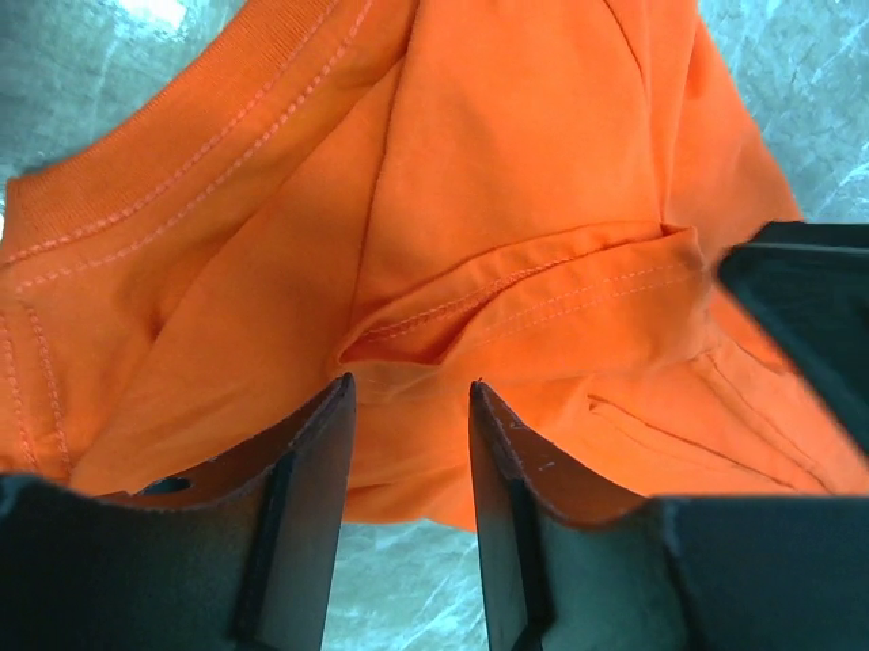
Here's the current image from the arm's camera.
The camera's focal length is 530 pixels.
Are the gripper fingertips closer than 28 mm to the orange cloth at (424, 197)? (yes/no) No.
